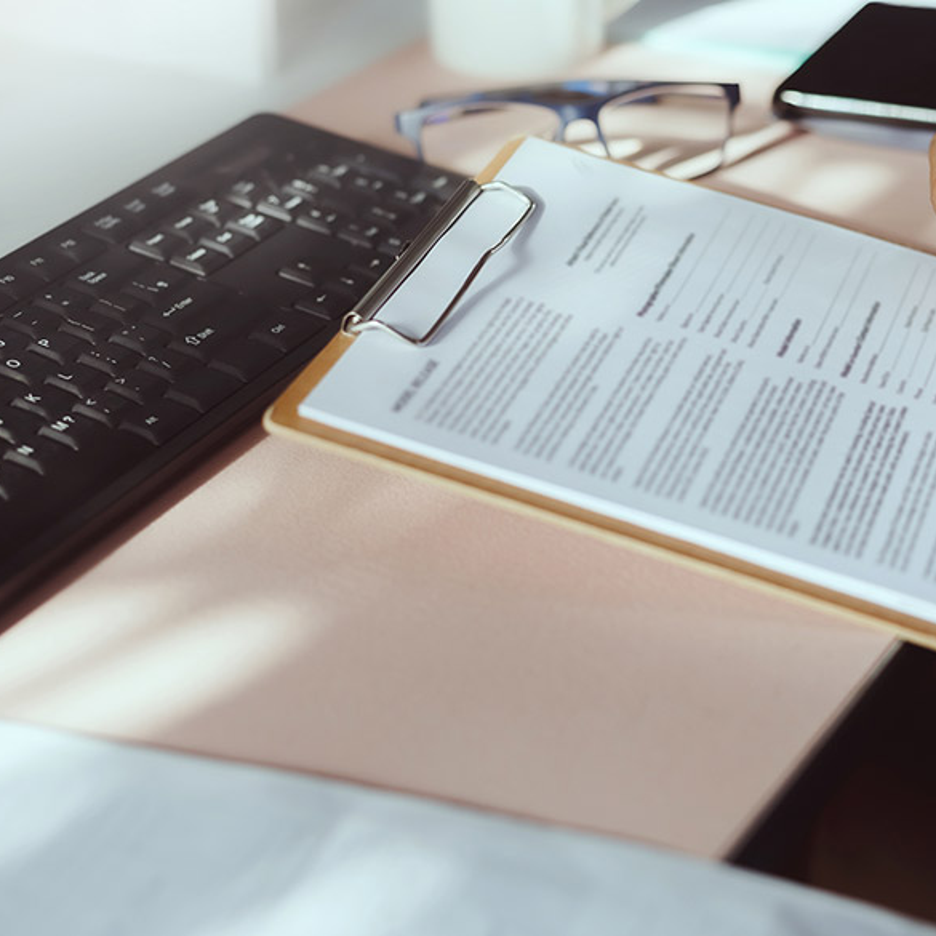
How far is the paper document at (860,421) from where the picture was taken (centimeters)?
about 48.2 cm
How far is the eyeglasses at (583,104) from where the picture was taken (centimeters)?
about 62.7 cm
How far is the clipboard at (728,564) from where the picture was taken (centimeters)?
about 44.6 cm
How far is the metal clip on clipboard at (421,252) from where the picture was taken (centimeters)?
about 51.1 cm
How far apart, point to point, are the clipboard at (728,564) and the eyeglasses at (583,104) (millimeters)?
about 245 mm
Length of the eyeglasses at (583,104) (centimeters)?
about 12.5 cm
